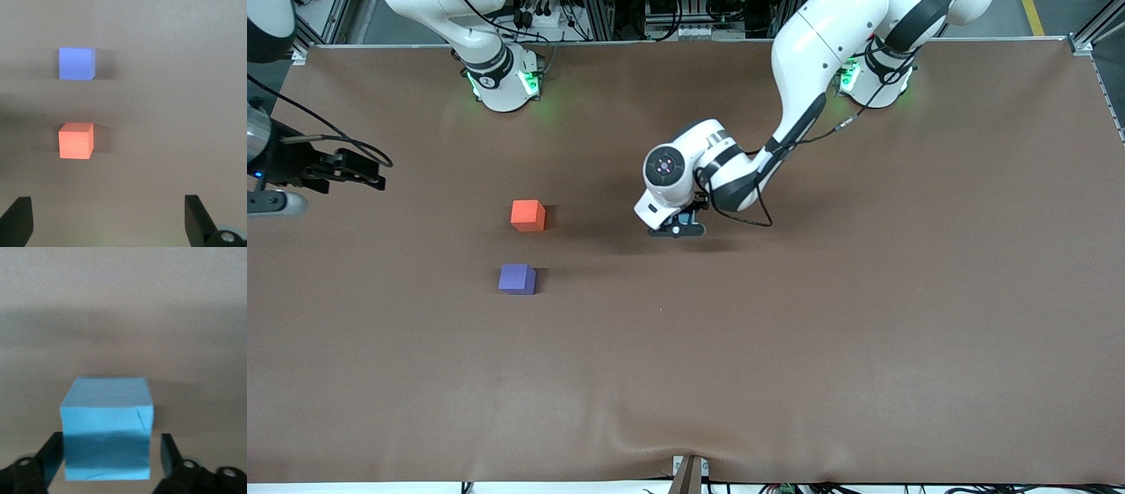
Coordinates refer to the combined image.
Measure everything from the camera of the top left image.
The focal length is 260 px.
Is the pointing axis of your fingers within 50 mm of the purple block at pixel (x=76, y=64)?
no
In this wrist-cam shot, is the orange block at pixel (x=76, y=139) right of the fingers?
no
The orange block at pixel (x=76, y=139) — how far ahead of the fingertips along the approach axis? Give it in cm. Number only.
36.5
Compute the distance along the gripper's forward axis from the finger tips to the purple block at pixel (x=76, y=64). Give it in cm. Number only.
33.9
